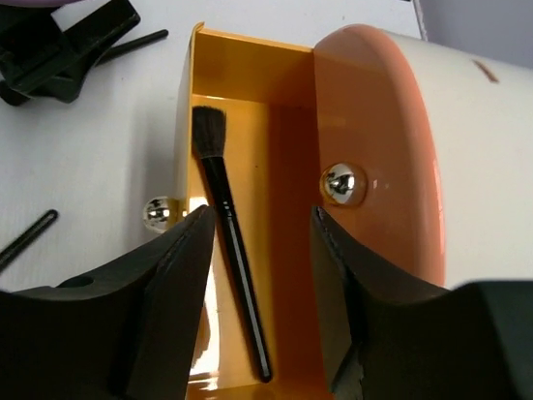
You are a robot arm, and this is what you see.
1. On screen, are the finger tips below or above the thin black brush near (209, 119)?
below
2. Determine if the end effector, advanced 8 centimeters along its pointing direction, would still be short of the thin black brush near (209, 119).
yes
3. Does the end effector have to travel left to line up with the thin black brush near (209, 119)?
yes
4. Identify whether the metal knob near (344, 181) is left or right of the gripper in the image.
right
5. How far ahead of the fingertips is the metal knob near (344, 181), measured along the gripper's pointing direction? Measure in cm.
approximately 3 centimeters
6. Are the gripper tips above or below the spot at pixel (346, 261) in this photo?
above
